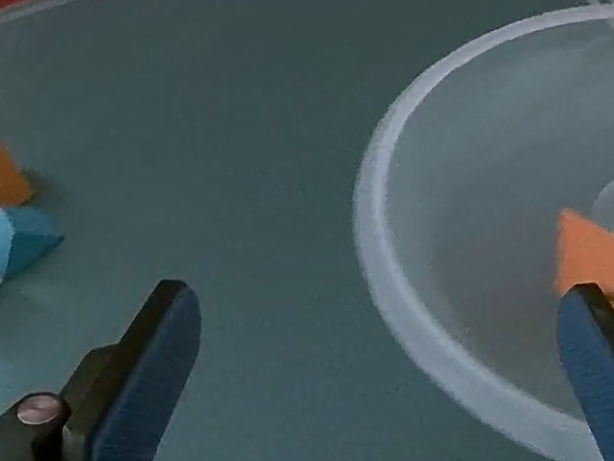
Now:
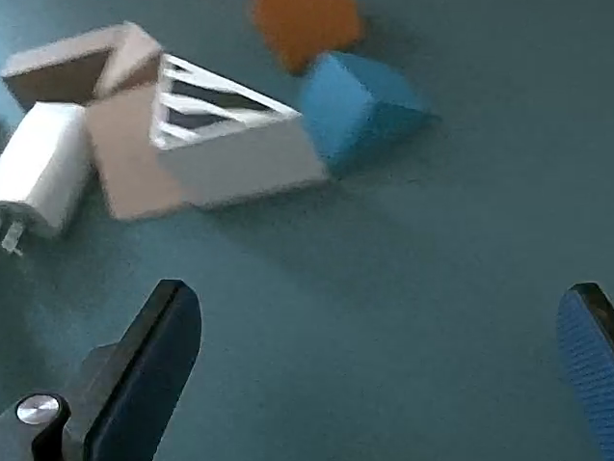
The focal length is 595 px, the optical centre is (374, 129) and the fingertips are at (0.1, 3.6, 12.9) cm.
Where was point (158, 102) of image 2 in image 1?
out of view
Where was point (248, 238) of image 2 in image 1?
out of view
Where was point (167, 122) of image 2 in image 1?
out of view
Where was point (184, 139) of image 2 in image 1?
out of view
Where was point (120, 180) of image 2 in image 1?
out of view
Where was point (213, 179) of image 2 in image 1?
out of view
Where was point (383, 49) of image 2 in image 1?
[44, 200]
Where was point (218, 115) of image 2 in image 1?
out of view
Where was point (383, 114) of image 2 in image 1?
[20, 239]
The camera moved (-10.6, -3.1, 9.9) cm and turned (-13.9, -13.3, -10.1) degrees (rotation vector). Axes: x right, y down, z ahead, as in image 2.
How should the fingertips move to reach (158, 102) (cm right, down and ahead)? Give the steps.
In image 1: out of view, so can't triangulate
Estimated depth ≈ 17.2 cm
Right of the camera ≈ -6.6 cm
Down from the camera ≈ -0.8 cm
From the fingertips = (right, down, depth) - fingertips = (-6.6, -0.8, 17.2) - (0.1, 3.6, 12.9) = (-6.7, -4.4, 4.3) cm
Between the fingers? no
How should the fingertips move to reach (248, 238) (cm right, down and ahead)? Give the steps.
In image 1: out of view, so can't triangulate
Estimated depth ≈ 16.6 cm
Right of the camera = (x - centre x) * depth / focal length = (248 - 374) * 16.6 / 595 = -3.5 cm
Down from the camera = (y - centre y) * depth / focal length = (238 - 129) * 16.6 / 595 = 3.0 cm
From the fingertips = (right, down, depth) - fingertips = (-3.5, 3.0, 16.6) - (0.1, 3.6, 12.9) = (-3.6, -0.6, 3.7) cm
Between the fingers? no
